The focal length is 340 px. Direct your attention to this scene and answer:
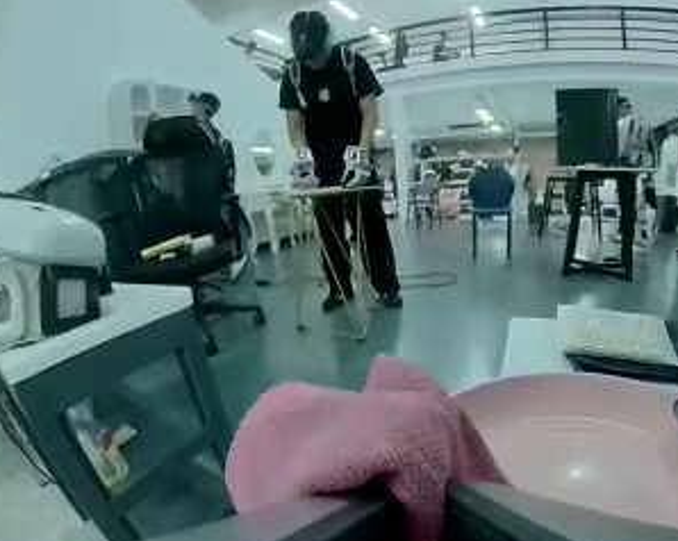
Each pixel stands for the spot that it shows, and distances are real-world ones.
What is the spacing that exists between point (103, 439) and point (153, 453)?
13.7 centimetres

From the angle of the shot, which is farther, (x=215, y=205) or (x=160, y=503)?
(x=215, y=205)

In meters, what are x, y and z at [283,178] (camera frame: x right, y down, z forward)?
(-0.800, -1.300, 4.963)

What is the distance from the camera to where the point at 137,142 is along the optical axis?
295.4 centimetres

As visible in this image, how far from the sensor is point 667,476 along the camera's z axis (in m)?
0.135

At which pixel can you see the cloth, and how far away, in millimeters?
(365, 444), 91 millimeters

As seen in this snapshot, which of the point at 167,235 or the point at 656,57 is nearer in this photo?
the point at 167,235

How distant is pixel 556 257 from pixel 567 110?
4.327 ft

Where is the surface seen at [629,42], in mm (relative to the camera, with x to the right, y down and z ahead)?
(4341, -3917, 3864)

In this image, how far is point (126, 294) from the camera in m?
0.873

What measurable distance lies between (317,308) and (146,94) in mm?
2666

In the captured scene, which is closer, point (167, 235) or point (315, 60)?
point (315, 60)

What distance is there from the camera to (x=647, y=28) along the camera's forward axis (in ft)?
11.772

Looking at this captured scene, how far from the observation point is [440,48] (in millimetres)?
5256

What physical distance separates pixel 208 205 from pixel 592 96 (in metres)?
2.401

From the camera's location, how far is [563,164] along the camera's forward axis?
1.861 m

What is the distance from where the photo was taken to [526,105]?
4.871 metres

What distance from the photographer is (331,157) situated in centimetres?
174.2
